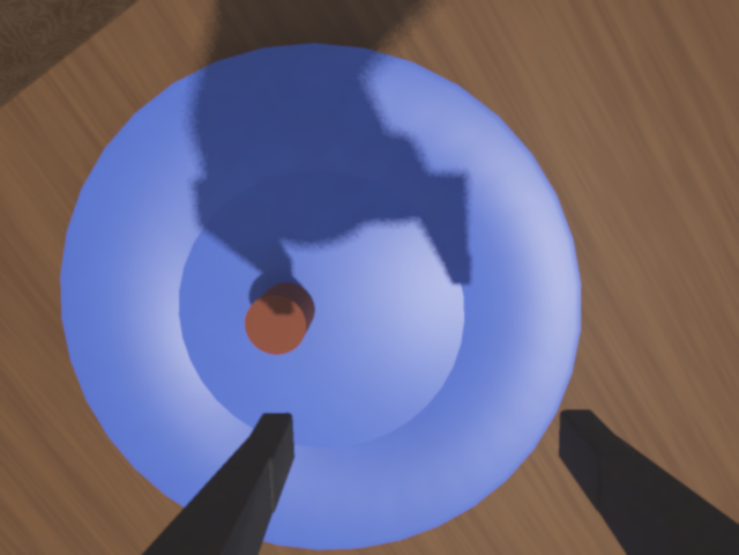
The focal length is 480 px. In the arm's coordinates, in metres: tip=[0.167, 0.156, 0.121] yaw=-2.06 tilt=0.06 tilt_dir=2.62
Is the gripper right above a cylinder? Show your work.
Cylinder: pixel (280, 318)
Spot straight below the gripper: (407, 318)
Error right in the image: about -0.062 m
Error up in the image: about 0.010 m
Image right, in the arm's axes = (cos(yaw), sin(yaw)) = (cos(-2.06), sin(-2.06)) = (-0.470, -0.883)
Image up, in the arm's axes = (-sin(yaw), cos(yaw)) = (0.883, -0.470)
Move = error right * image right + error up * image up = -0.062 * (-0.470, -0.883) + 0.010 * (0.883, -0.470) = (0.038, 0.050) m
Target = tip + move = (0.167, 0.156) + (0.038, 0.050) = (0.205, 0.206) m
Length of the move = sqrt(0.038^2 + 0.050^2) = 0.063 m
Lined up (within 0.02 m)? 0.063 >= 0.02, so no
